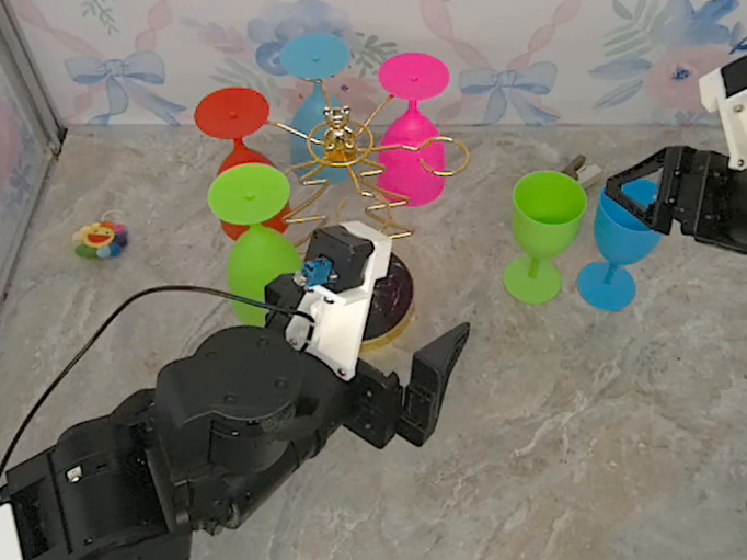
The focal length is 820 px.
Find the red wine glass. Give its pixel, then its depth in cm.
(236, 113), 82.7 cm
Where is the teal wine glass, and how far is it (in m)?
(314, 58), 0.881 m
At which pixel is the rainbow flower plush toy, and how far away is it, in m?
(96, 239), 1.085 m
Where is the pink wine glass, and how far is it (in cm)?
(412, 147), 81.3 cm
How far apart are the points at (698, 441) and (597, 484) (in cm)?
13.2
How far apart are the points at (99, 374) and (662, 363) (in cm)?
68.0
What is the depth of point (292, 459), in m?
0.427
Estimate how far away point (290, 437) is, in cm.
39.9
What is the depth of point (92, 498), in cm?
43.5
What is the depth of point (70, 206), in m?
1.141
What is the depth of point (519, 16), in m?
1.116
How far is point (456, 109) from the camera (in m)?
1.244
